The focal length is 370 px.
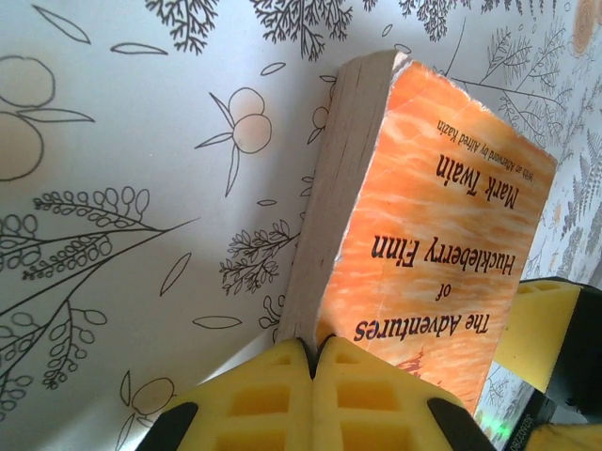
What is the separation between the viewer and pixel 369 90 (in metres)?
0.087

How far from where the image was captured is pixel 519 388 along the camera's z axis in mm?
312

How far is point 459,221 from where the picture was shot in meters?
0.111

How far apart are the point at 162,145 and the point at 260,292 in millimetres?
46

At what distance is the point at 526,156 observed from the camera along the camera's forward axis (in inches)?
4.93

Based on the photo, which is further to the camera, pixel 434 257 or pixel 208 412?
pixel 434 257

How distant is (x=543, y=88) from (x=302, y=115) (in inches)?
7.11

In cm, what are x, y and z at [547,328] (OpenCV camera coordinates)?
(12.2, 5.1, 18.1)

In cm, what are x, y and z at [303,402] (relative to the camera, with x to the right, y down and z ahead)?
(0.0, 3.1, 6.4)

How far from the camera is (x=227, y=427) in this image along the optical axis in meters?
0.059

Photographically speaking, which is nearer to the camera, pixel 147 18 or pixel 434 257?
pixel 147 18

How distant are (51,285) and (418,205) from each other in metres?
0.084

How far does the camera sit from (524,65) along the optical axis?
181 millimetres

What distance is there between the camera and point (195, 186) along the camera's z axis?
81mm

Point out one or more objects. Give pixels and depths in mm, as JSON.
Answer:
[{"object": "book", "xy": [442, 235], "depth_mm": 107}]

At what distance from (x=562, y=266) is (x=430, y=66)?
28.6 cm

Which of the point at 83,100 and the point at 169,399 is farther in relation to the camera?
the point at 169,399

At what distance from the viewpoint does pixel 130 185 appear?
0.072 meters
